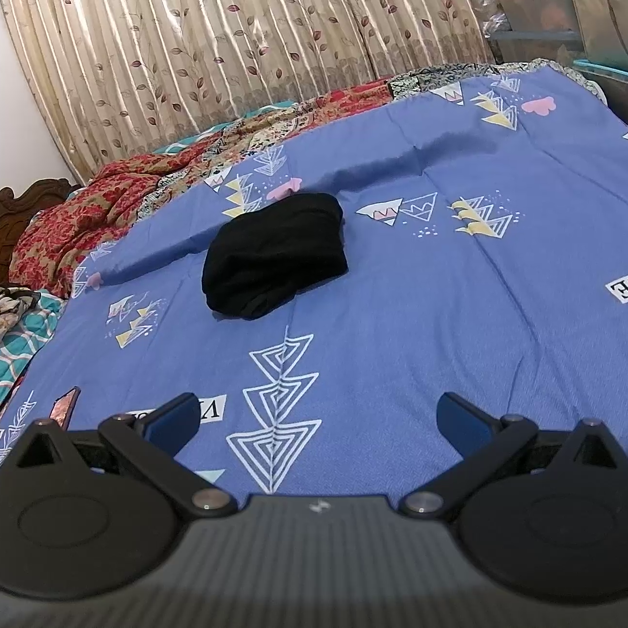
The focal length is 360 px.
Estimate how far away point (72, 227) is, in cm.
94.8
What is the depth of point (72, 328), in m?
0.743
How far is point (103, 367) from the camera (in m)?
0.533
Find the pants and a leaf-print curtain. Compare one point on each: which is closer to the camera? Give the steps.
Pants: at (278, 254), depth ≈ 46.8 cm
Leaf-print curtain: at (210, 63), depth ≈ 115.3 cm
Comparison: 46.8 < 115.3
Closer to the camera: pants
